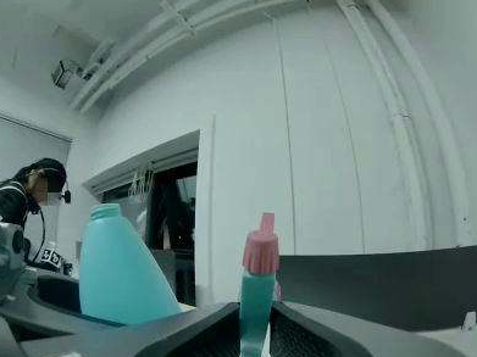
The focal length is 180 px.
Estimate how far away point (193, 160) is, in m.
1.326
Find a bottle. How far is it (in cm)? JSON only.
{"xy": [261, 250], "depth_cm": 8.7}
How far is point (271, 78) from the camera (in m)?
0.993
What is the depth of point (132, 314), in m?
0.097
